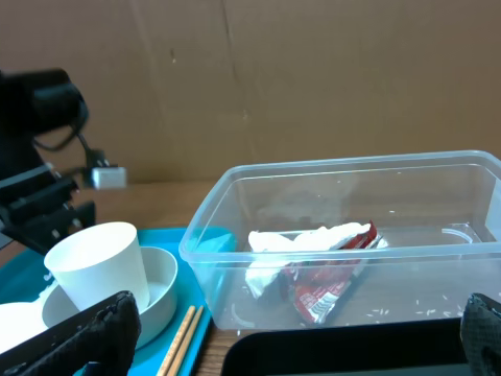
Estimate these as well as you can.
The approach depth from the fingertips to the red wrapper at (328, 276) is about 151 mm.
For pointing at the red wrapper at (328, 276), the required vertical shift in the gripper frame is down.
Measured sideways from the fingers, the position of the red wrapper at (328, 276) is 23 mm to the right.
